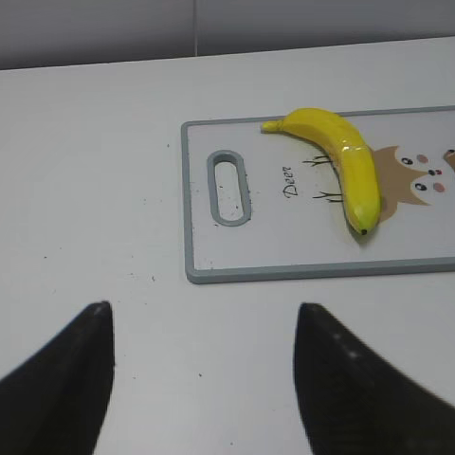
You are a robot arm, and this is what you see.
(1) Is the end effector positioned to the right of the board at (264, 218)?
A. Yes
B. No
Solution: B.
(2) Does the straight-line distance between the gripper's fingertips and the banana exceed 210 mm?
A. No
B. Yes
Solution: B.
(3) Picture-wise, does getting the banana to the board at (264, 218) require moving it down or up?
A. up
B. down
Solution: B.
